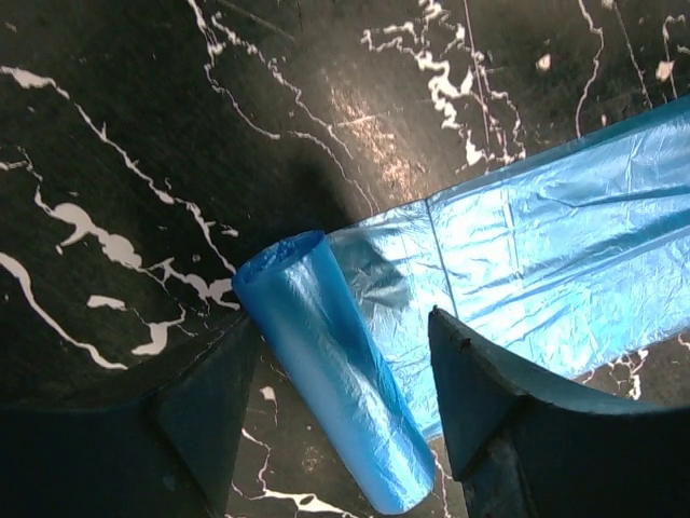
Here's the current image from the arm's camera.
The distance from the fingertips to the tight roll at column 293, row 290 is 3.2 centimetres.
